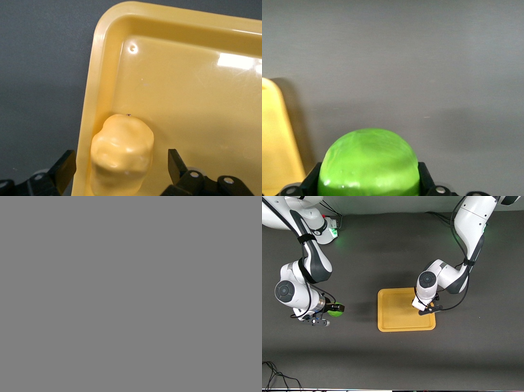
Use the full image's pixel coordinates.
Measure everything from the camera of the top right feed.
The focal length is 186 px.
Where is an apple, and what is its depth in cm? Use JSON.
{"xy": [368, 175], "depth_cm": 12.0}
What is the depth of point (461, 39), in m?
0.290
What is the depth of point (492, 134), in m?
0.325
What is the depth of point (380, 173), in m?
0.121
